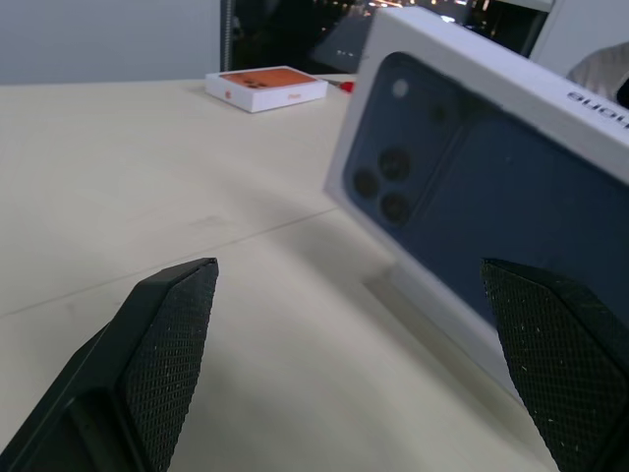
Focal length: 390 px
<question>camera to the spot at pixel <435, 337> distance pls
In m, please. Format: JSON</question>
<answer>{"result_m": 0.250}</answer>
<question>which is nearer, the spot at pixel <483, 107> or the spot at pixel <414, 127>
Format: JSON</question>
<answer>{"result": "spot at pixel <483, 107>"}</answer>
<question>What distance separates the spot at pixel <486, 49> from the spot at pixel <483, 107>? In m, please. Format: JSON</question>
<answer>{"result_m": 0.029}</answer>
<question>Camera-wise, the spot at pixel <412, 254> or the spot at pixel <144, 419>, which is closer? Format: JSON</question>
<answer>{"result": "spot at pixel <144, 419>"}</answer>
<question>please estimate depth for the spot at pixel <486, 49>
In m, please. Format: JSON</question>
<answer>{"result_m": 0.168}</answer>
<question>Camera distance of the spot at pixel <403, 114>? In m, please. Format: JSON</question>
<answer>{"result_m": 0.193}</answer>
